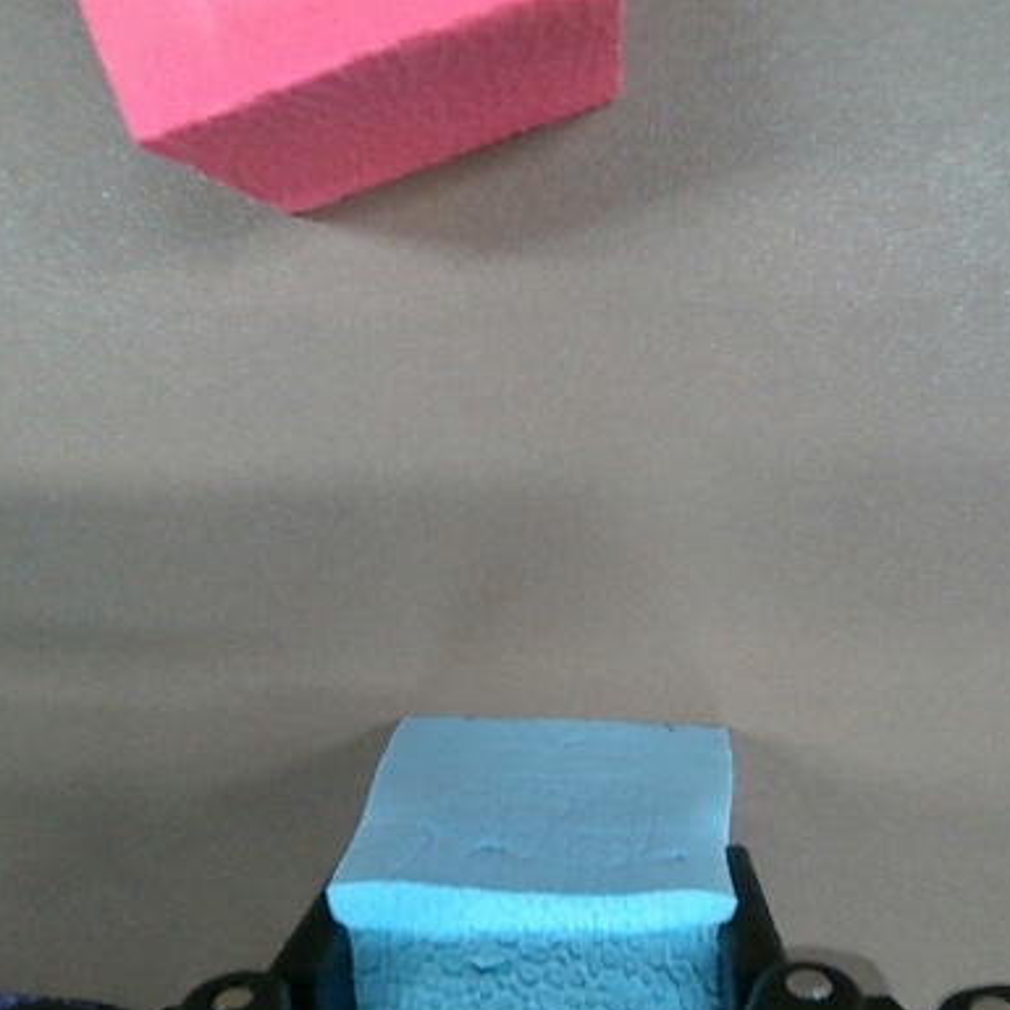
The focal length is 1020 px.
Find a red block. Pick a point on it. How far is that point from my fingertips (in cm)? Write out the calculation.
Where the fingertips would meet: at (545, 895), depth: about 16.4 cm
Red block: at (310, 48), depth: about 11.1 cm
Forward = object depth - fingertip depth = 11.1 - 16.4 = -5.3 cm
Right of the fingertips: about -2.2 cm
Down from the fingertips: about -11.2 cm
Distance = sqrt(forward^2 + right^2 + down^2) = sqrt((-5.3)^2 + (-2.2)^2 + (-11.2)^2) = 12.6 cm
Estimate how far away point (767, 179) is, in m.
0.170
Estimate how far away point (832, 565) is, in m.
0.180
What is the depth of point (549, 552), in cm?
17.9
